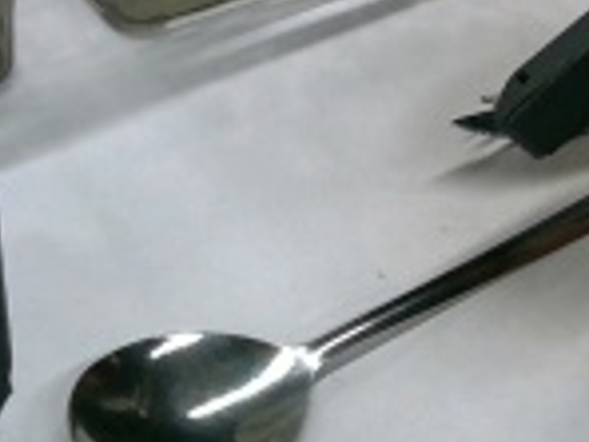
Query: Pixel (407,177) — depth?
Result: about 23.1 centimeters
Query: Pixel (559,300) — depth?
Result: about 21.6 centimeters
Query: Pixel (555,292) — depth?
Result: about 21.8 centimeters
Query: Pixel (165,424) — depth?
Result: about 15.8 centimeters
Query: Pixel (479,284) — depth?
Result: about 21.2 centimeters
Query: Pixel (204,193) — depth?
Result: about 21.1 centimeters
